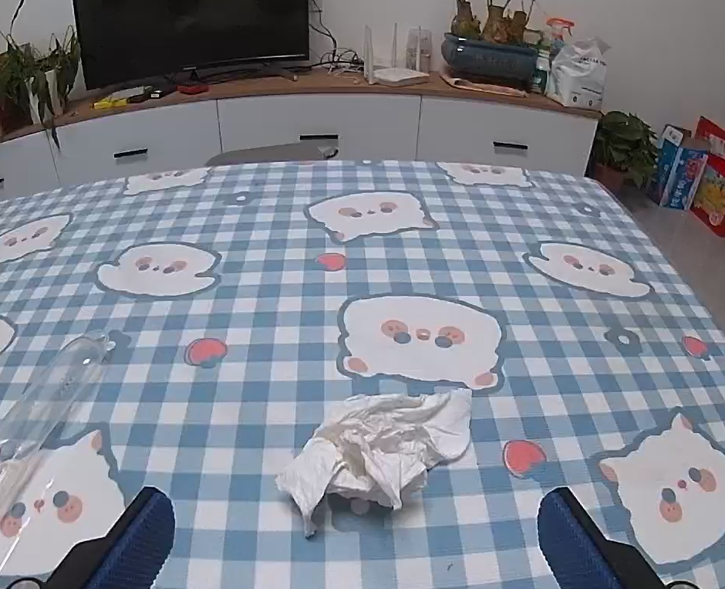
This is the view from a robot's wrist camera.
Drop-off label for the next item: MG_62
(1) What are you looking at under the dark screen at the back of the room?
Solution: The dark screen is standing on a long cabinet with a wooden-coloured top.
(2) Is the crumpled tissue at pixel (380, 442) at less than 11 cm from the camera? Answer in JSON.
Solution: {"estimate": false}
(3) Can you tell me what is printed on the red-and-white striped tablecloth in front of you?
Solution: The tablecloth is actually blue-and-white checked, and it is printed with white cartoon animals and small pink-red shapes.
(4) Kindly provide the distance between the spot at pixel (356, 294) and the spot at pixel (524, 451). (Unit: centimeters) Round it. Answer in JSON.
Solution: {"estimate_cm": 15}
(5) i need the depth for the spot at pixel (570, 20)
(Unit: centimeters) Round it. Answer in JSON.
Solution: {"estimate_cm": 131}
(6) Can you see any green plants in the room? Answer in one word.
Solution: Yes
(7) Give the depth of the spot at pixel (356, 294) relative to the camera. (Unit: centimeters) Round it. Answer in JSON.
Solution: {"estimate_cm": 32}
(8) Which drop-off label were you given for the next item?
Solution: The drop-off label for the next item is MG_62.
